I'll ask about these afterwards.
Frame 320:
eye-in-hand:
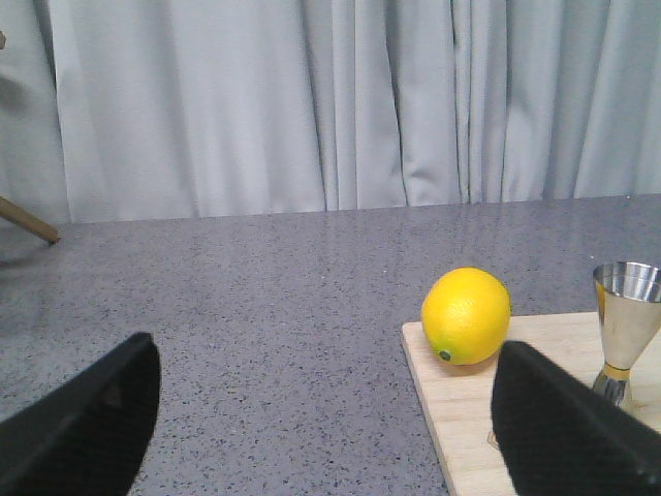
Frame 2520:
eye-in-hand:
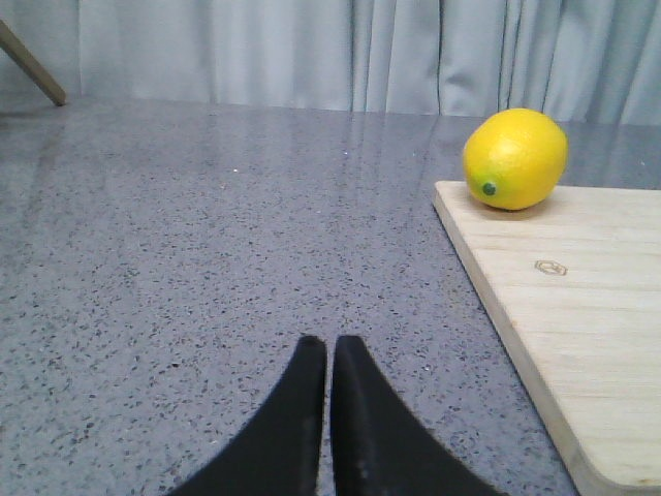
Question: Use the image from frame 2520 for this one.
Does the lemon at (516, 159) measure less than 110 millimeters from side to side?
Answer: Yes

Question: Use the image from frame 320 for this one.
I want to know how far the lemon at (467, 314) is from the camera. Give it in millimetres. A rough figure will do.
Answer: Around 380 millimeters

